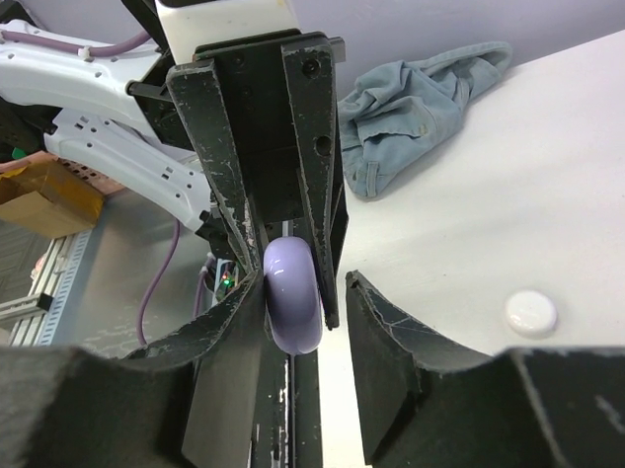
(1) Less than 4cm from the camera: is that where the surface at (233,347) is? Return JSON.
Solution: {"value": false}
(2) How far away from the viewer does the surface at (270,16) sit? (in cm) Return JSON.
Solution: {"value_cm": 16.9}
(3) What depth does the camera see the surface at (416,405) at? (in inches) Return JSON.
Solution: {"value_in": 2.1}
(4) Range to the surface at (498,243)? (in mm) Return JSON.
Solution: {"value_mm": 476}
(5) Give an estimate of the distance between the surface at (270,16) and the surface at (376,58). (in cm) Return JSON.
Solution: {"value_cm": 55.6}
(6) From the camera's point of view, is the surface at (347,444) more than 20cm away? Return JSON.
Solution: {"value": true}
